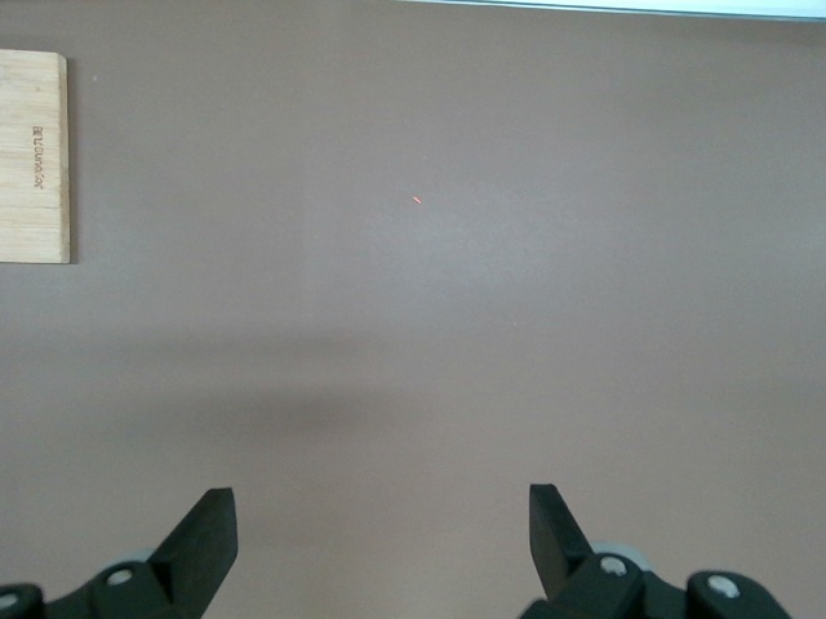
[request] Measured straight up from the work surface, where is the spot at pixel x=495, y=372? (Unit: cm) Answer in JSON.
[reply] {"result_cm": 0.0}
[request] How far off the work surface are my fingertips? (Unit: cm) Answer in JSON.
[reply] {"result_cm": 45.6}
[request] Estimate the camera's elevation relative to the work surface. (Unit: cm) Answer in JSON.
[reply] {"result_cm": 61.6}
